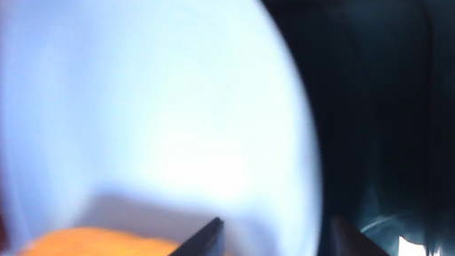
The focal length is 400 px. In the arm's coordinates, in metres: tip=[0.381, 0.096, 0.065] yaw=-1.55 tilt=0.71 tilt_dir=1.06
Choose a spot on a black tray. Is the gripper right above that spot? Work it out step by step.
Black tray: at (380, 30)
Spot straight below the gripper: (312, 217)
Error right in the image ≈ 0.018 m
Error up in the image ≈ 0.065 m
Image right, in the arm's axes = (cos(yaw), sin(yaw)) = (cos(-1.55), sin(-1.55)) = (0.021, -1.000)
Image up, in the arm's axes = (-sin(yaw), cos(yaw)) = (1.000, 0.021)
Move = error right · image right + error up · image up = 0.018 · (0.021, -1.000) + 0.065 · (1.000, 0.021) = (0.065, -0.017) m
Goal = tip + move = (0.381, 0.096) + (0.065, -0.017) = (0.446, 0.079) m
Length of the move = √(0.065² + (-0.017)²) = 0.067 m
Lined up (within 0.02 m)? 0.067 ≥ 0.02, so no
